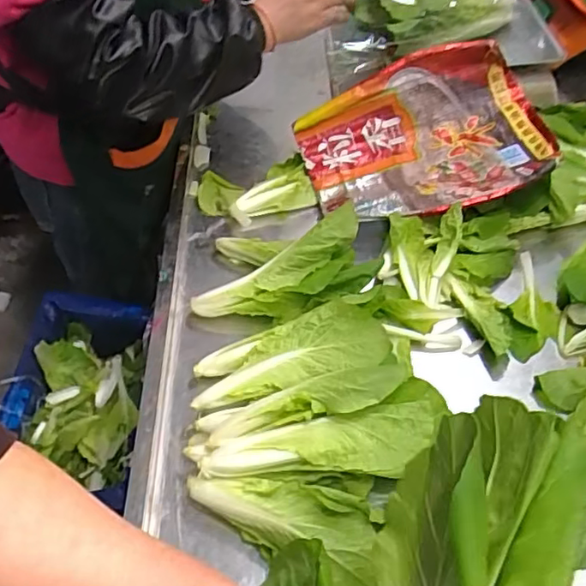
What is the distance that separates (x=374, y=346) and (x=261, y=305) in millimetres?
148

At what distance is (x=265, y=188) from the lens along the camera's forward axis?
816mm

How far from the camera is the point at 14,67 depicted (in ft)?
2.450

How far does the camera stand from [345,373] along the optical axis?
547mm

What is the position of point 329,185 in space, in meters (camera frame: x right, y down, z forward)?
(0.049, -0.144, 0.807)

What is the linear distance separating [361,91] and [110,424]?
0.602 metres

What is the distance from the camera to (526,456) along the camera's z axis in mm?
268

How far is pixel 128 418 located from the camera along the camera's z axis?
89.5cm

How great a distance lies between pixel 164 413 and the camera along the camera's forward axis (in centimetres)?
61.8

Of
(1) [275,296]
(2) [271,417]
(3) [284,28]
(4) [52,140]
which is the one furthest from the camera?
(4) [52,140]

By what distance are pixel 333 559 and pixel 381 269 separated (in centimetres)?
32.8

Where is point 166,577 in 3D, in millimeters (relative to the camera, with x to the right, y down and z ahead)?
(-64, 144, 305)

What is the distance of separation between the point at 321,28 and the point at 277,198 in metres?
0.232

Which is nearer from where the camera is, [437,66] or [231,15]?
[231,15]

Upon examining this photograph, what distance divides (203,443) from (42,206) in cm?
54.6

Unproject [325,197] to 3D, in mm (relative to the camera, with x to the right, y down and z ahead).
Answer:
(43, -127, 804)

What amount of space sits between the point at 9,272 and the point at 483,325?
167.6cm

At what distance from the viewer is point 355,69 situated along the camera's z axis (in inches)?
32.94

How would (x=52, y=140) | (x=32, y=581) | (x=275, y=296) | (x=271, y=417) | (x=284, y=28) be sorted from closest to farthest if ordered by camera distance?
(x=32, y=581) → (x=271, y=417) → (x=275, y=296) → (x=284, y=28) → (x=52, y=140)

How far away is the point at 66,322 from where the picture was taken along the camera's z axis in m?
1.002

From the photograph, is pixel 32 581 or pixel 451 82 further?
pixel 451 82

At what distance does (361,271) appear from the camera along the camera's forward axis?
68.2cm

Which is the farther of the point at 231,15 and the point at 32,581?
the point at 231,15
